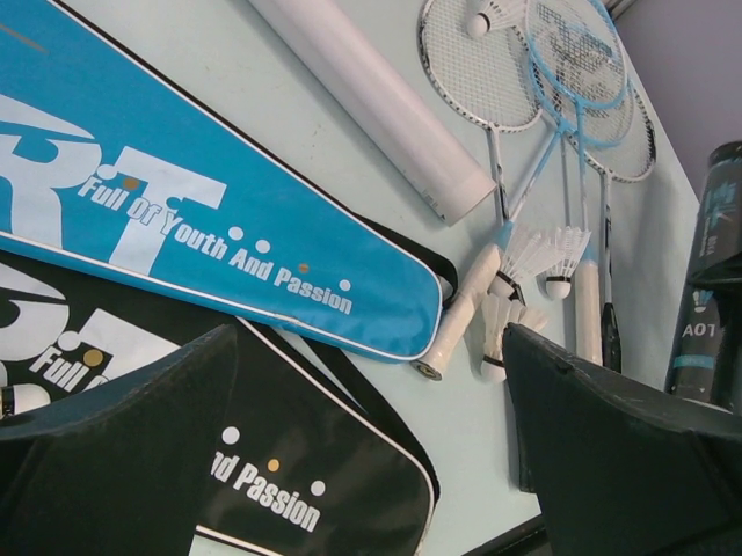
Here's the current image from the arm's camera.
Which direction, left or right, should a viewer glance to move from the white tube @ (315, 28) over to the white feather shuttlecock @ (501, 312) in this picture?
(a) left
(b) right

b

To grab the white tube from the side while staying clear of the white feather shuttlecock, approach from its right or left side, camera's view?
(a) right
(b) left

b

